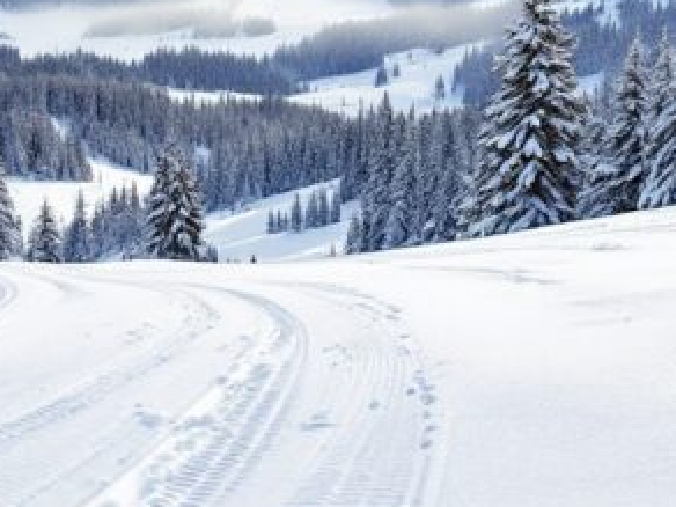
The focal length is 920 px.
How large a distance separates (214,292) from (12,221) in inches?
1946

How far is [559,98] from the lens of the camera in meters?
32.5

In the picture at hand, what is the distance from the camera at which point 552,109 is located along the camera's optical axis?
33.0 m

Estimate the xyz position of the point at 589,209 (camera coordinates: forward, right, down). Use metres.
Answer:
(44.67, 10.76, -2.16)

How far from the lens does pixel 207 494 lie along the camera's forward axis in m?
4.74

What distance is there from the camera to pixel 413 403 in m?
6.55

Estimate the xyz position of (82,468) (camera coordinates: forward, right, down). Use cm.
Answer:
(494, -137, 116)

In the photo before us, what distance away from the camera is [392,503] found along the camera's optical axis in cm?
466

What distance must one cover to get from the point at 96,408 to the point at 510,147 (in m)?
28.2

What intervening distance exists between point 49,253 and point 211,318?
58.4m

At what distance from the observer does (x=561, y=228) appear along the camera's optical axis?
2373cm

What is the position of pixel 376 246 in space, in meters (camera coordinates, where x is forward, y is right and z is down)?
(77.23, 2.68, -0.71)

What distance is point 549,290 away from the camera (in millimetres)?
11603

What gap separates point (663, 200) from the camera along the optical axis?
37.2 metres

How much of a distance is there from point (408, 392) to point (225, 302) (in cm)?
556

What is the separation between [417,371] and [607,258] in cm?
765

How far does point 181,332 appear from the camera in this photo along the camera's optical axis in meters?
9.32

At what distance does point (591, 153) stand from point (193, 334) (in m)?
38.9
